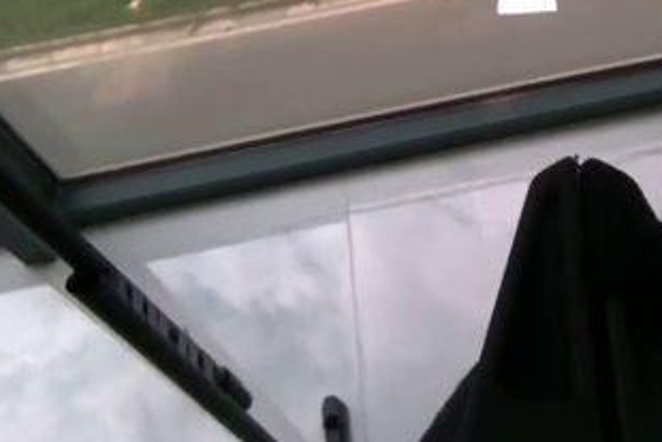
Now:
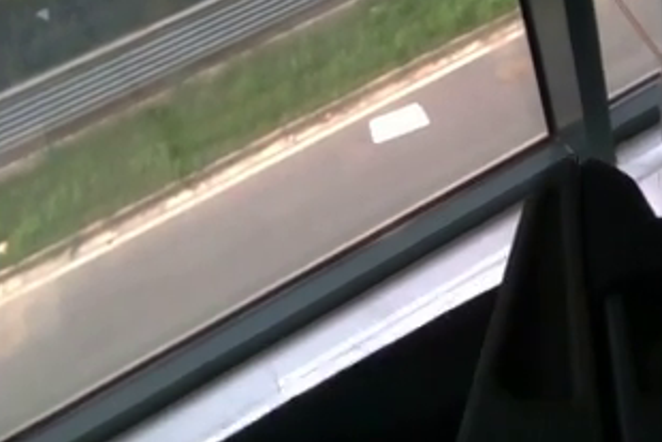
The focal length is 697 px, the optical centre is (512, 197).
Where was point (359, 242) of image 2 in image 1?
[464, 100]
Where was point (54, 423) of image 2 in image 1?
[143, 174]
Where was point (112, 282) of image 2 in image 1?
[226, 61]
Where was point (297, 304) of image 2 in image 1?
[388, 139]
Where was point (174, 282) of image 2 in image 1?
[281, 80]
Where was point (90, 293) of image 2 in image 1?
[204, 64]
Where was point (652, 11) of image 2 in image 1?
out of view
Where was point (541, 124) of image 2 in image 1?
out of view
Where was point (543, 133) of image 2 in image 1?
out of view
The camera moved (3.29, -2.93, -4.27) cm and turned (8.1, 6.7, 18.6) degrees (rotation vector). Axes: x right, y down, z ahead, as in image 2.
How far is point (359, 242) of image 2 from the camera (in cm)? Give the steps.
Match in image 1: (464, 100)
Lens distortion: small
Corrected for the turn = (464, 100) rotated by (-8.1, -6.7, -18.6) degrees = (370, 231)
Disparity in x = 370 − 359 = 11 px
Pixels from centre = 370 − 512 = -142 px
Depth = (focal length × move right − pixels from centre × move ahead) ÷ disparity = (697 × 3.29 − (-142) × (-4.27)) ÷ 11 = (2293.13 − 606.34) ÷ 11 = 1686.79 ÷ 11 = 153.3 cm
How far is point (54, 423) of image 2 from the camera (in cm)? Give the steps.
Match in image 1: (143, 174)
Lens distortion: small
Corrected for the turn = (143, 174) rotated by (-8.1, -6.7, -18.6) degrees = (54, 418)
Disparity in y = 418 − 423 = -5 px, too small to triangulate
Depth by eye ≈ 133.4 cm
